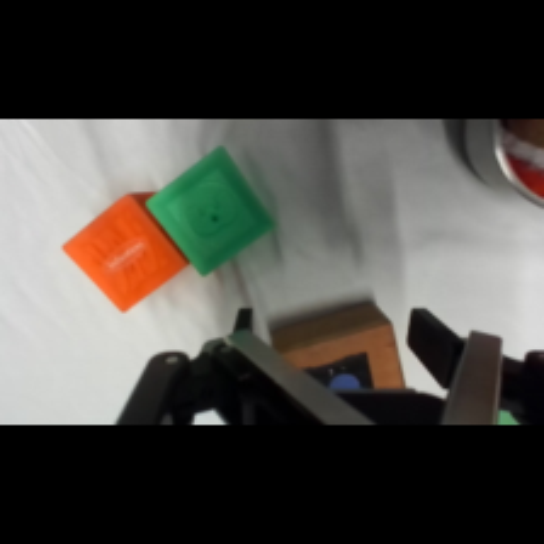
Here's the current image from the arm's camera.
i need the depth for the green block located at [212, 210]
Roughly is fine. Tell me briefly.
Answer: About 6 inches from the camera.
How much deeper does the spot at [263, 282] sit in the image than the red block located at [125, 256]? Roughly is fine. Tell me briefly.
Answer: The gap is 2 inches.
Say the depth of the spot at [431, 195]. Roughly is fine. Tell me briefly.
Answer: 8 inches from the camera.
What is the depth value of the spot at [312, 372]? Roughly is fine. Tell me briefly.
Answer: Close to 8 inches.
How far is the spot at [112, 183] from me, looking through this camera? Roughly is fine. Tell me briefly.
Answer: It's about 8 inches away.
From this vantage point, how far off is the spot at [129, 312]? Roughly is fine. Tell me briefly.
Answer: 9 inches or so.
